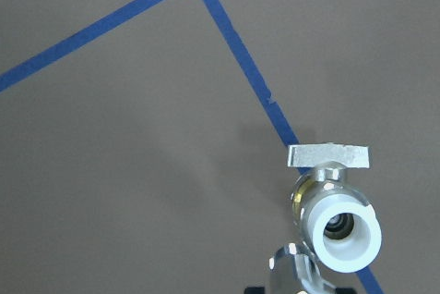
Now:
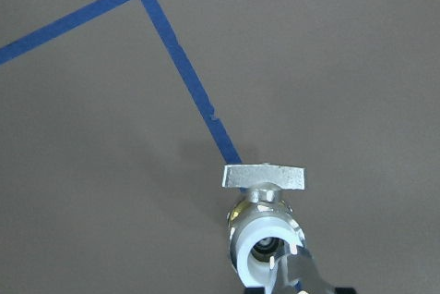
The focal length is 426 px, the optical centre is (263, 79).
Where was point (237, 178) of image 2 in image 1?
[302, 158]
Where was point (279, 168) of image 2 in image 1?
[344, 147]
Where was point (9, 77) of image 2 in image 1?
[73, 67]
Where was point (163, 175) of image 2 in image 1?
[224, 158]
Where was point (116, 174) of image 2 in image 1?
[179, 158]
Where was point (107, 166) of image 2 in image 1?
[170, 151]
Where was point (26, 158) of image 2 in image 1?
[92, 145]
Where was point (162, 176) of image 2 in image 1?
[223, 159]
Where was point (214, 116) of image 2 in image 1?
[271, 100]
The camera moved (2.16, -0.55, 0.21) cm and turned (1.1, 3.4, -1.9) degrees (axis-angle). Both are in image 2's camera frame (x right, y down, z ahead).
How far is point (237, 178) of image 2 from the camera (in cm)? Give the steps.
Same point in image 1: (302, 158)
Lens distortion: small
Corrected for the turn = (302, 158) rotated by (-1.1, -3.4, 1.9) degrees = (274, 167)
Shift in x = 274 - 237 = 37 px
Pixels from centre = 274 - 263 = 11 px
Depth = (focal length · move right - pixels from centre · move ahead) / shift = (426 · 2.16 - 11 · 0.21) / 37 = (920.16 - 2.31) / 37 = 917.85 / 37 = 24.8 cm
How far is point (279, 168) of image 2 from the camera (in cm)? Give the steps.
Same point in image 1: (344, 147)
Lens distortion: small
Corrected for the turn = (344, 147) rotated by (-1.1, -3.4, 1.9) degrees = (316, 157)
Shift in x = 316 - 279 = 37 px
Pixels from centre = 316 - 263 = 53 px
Depth = (focal length · move right - pixels from centre · move ahead) / shift = (426 · 2.16 - 53 · 0.21) / 37 = (920.16 - 11.13) / 37 = 909.03 / 37 = 24.6 cm
